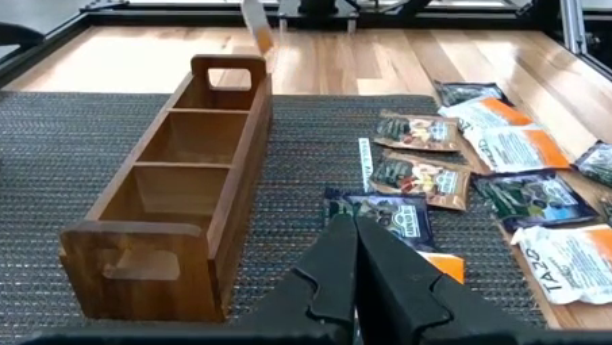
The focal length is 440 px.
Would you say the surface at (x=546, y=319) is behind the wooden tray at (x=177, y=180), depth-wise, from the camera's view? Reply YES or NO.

NO

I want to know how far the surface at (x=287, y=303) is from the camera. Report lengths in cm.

6.3 centimeters.

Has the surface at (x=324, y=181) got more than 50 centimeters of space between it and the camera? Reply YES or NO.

NO

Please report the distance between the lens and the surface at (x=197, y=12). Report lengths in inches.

Depth: 28.0 inches.

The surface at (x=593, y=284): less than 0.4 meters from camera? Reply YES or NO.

YES

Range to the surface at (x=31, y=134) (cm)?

The depth is 41.5 centimeters.

